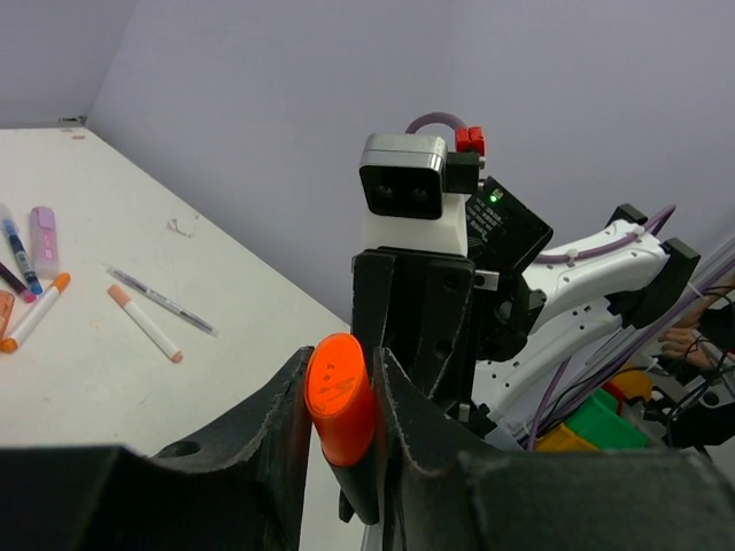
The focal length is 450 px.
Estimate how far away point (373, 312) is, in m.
0.223
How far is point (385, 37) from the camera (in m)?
0.711
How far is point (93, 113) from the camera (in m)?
0.833
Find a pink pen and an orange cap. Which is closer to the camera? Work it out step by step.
Pink pen: at (44, 249), depth ≈ 50.3 cm
Orange cap: at (340, 402), depth ≈ 11.4 cm
Depths: 11.4 < 50.3
Closer: orange cap
